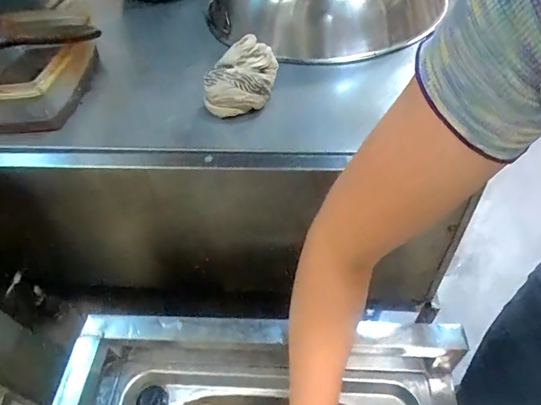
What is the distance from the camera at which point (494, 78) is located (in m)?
0.198

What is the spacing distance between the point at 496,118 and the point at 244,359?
0.434 m

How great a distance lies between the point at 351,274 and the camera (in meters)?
0.330

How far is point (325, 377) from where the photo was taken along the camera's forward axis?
37.6 centimetres

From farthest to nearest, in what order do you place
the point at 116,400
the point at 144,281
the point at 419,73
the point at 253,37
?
the point at 144,281 > the point at 116,400 > the point at 253,37 > the point at 419,73

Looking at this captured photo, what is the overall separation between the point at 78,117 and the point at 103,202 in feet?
0.417

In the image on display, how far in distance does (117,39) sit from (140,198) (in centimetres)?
25.7

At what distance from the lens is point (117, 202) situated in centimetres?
60.8

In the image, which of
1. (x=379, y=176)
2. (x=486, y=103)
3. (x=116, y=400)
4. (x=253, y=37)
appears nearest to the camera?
(x=486, y=103)

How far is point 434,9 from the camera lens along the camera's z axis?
2.119 ft

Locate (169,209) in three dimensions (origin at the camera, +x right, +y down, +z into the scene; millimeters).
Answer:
(-160, 11, 640)

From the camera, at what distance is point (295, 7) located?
57.9cm

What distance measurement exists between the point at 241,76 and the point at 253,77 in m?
0.013

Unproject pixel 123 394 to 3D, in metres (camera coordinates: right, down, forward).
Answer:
(-0.186, 0.244, 0.513)

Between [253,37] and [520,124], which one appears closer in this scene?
[520,124]

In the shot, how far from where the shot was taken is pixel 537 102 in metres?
0.197

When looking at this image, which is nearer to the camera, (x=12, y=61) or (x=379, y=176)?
(x=379, y=176)

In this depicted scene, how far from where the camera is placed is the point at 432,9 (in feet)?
2.114

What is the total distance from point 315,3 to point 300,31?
43mm

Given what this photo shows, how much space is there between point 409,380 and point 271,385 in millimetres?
174

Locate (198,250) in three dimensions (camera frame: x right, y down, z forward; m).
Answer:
(-0.129, 0.086, 0.726)

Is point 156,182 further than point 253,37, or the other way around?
point 156,182

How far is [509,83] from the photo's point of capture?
19.6 cm
